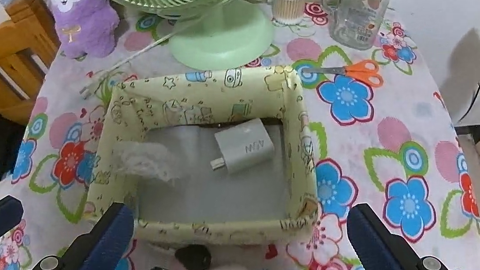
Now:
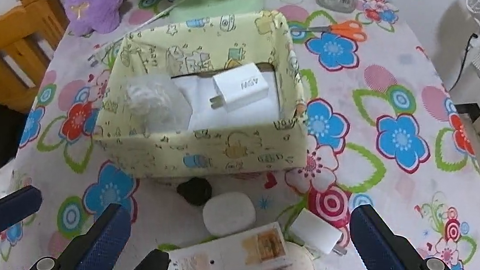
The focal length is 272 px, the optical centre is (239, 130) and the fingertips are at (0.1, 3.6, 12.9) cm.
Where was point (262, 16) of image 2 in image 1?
[274, 73]
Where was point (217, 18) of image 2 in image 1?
[221, 72]
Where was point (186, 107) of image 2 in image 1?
[184, 167]
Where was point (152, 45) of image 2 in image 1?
[147, 97]
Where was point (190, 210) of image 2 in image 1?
out of view
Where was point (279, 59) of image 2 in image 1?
[289, 124]
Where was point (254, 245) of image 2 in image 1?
out of view
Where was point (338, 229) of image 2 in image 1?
out of view
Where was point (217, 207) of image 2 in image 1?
out of view
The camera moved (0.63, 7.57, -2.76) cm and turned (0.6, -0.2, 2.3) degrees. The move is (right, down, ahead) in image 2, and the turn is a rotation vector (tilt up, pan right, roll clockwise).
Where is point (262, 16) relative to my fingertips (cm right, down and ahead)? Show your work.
In image 1: (274, 73)
Lens distortion: too large to triangulate
Depth ≈ 29.2 cm
Right of the camera ≈ 2.7 cm
Down from the camera ≈ -13.0 cm
Offset = (right, down, depth) - fingertips = (2.7, -13.0, 29.2) - (0.1, 3.6, 12.9) = (2.6, -16.6, 16.3) cm
Between the fingers? no
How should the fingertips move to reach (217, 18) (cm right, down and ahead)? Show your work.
In image 1: (221, 72)
Lens distortion: too large to triangulate
Depth ≈ 29.5 cm
Right of the camera ≈ -2.6 cm
Down from the camera ≈ -12.9 cm
Offset = (right, down, depth) - fingertips = (-2.6, -12.9, 29.5) - (0.1, 3.6, 12.9) = (-2.7, -16.5, 16.6) cm
Between the fingers? no
